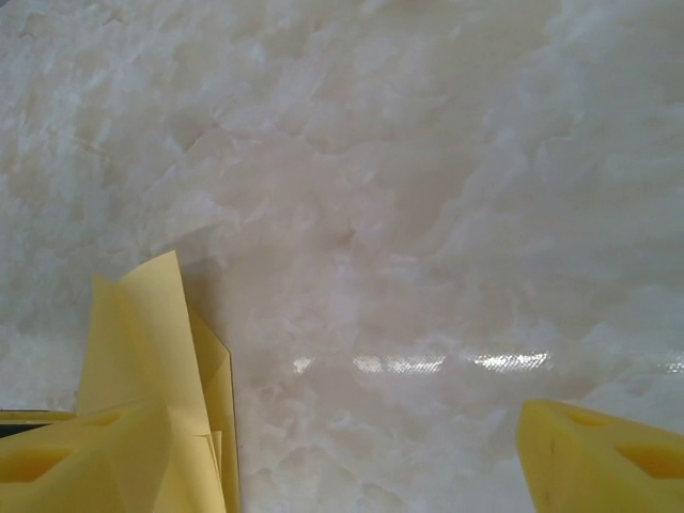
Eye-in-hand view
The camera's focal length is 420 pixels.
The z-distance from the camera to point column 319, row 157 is 230 millimeters.
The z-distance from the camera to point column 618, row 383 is 152 millimeters.
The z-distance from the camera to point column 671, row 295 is 149 millimeters.
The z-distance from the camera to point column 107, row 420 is 80 millimeters.
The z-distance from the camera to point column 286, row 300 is 225 millimeters.
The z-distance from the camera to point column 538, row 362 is 165 millimeters.
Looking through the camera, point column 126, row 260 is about 294 millimeters away.
